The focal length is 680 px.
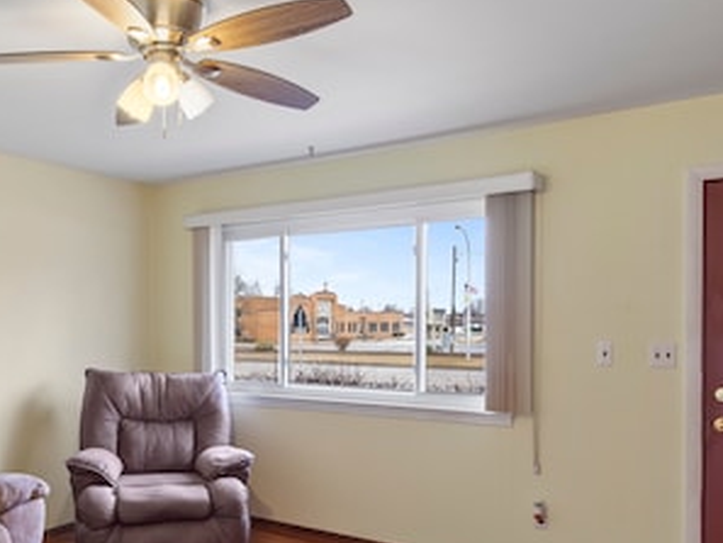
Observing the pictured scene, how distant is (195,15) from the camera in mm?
2140

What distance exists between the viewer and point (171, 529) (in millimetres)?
3387

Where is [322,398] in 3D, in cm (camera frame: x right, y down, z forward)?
(-26, 81, 427)

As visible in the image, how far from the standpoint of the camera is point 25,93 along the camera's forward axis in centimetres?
291

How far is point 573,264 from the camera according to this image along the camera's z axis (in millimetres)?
3616

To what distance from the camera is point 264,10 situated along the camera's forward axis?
1.82m

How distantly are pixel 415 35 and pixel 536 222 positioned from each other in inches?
57.4

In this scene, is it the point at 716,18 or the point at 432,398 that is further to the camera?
the point at 432,398

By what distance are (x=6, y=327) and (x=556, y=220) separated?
3135mm

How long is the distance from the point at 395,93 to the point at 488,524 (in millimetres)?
2259

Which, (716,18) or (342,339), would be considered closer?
(716,18)

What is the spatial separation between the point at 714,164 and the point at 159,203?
3.37m

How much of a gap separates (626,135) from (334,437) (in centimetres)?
223

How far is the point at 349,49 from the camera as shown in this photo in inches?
105

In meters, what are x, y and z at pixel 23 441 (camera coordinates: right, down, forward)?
(-2.09, 1.04, 3.88)

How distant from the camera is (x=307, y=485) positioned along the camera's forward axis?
4187 mm

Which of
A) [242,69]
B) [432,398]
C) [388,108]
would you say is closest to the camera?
[242,69]

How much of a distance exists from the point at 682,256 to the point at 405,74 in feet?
5.04

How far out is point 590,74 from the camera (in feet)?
9.97

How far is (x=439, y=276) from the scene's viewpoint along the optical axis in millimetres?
4074

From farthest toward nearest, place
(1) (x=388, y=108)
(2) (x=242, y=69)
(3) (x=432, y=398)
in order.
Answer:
(3) (x=432, y=398) > (1) (x=388, y=108) > (2) (x=242, y=69)

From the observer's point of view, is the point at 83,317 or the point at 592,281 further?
the point at 83,317

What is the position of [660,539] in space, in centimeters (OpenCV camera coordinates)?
(137, 126, 332)
